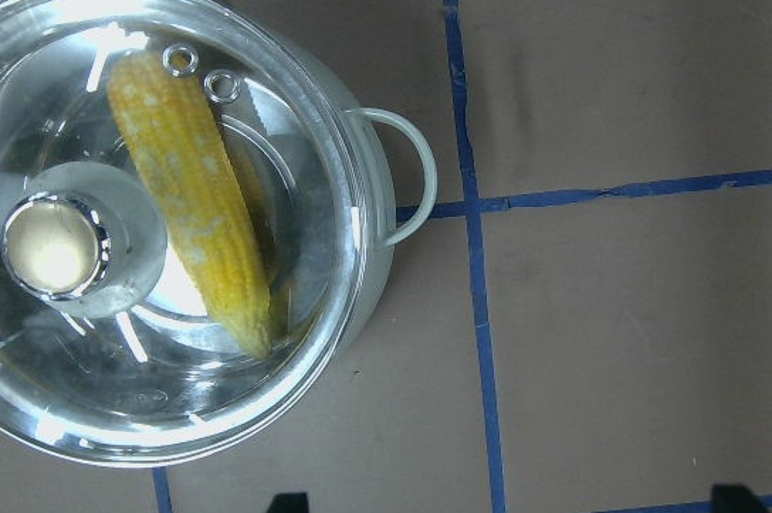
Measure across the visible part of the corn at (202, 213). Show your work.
Physical size ≈ 18.1 cm
Opposite edges: (137, 52), (260, 357)
Size in pixels = √((260 - 137)² + (357 - 52)²) = 329 px
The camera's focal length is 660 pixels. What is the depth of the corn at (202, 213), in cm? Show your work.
Distance from the camera = focal length × physical size / size in pixels = 660 × 18.1 / 329 = 36.3 cm
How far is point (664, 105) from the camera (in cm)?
44.4
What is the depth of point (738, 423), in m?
0.47
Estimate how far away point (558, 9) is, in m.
0.43
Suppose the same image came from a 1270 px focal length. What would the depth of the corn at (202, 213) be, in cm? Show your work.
Distance from the camera = focal length × physical size / size in pixels = 1270 × 18.1 / 329 = 69.9 cm
